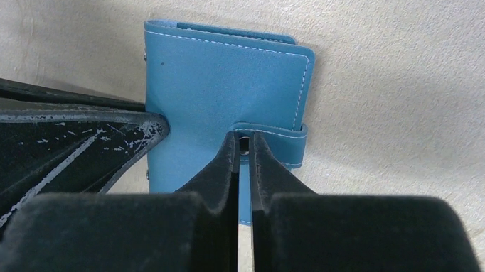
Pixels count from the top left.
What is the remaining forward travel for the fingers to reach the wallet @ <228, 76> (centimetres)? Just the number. 1.8
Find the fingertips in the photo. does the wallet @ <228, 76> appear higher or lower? higher
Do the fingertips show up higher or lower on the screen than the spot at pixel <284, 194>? higher
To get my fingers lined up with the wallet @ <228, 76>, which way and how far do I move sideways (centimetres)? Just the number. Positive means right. -0.7
